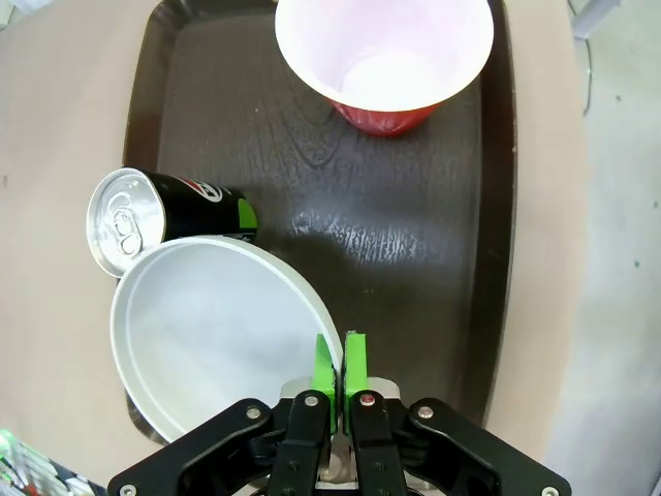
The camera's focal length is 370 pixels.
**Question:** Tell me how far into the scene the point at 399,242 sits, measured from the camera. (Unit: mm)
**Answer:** 256 mm.

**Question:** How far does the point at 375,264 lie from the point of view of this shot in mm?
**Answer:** 259 mm.

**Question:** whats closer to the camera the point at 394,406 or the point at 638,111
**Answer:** The point at 394,406.

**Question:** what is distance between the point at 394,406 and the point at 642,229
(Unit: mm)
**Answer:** 1477 mm.

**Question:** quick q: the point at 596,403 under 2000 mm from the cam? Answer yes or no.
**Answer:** Yes.

